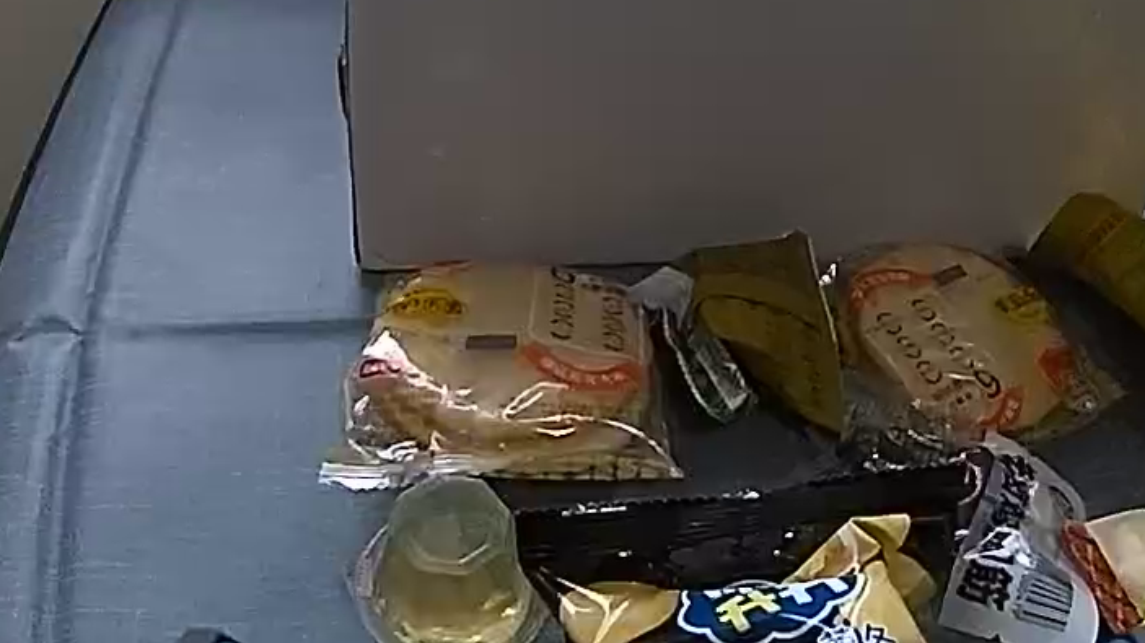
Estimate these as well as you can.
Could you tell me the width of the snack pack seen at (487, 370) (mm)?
78
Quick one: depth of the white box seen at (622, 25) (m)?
0.254
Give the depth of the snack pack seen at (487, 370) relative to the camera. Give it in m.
0.247
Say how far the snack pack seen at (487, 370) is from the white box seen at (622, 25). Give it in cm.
9.7
